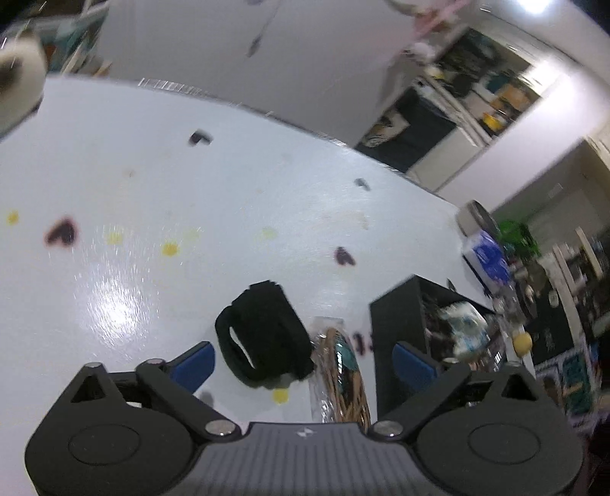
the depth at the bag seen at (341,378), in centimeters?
23.2 centimeters.
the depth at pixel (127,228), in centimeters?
20.5 centimeters.
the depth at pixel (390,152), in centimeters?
125.2 centimeters.
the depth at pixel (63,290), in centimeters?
15.5 centimeters.
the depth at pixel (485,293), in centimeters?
51.6 centimeters.
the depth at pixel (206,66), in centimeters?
73.3 centimeters.
